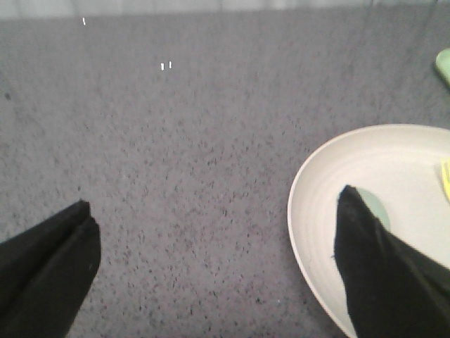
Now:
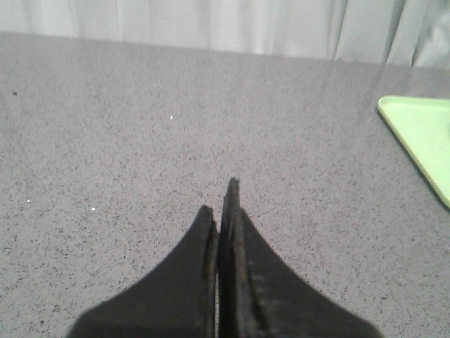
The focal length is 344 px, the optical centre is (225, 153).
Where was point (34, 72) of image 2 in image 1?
[28, 66]
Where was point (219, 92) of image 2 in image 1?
[237, 67]
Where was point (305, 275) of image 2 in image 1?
hidden
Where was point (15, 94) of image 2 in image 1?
[8, 96]
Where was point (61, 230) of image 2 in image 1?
hidden
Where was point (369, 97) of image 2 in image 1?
[422, 51]
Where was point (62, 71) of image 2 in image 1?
[58, 61]
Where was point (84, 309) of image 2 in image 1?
out of view
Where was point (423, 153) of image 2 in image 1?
out of view
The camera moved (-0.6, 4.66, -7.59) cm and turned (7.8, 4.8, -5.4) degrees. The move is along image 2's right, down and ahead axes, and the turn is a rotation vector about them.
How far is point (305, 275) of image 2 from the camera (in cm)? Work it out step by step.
In image 1: hidden, so can't triangulate
Depth by eye: about 29.7 cm
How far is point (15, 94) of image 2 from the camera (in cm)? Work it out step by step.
In image 1: (8, 96)
Lens distortion: small
Without the rotation = (8, 96) rotated by (-7.8, -4.8, 5.4) degrees = (-26, 119)
Disparity in x = -26 - 15 = -41 px
Pixels from centre = -26 - 225 = -251 px
Depth = (focal length * move right - pixels from centre * move ahead) / disparity = (344 * (-0.6) - (-251) * (-7.59)) / (-41) = (-206.4 - 1905.09) / (-41) = -2111.49 / (-41) = 51.5 cm
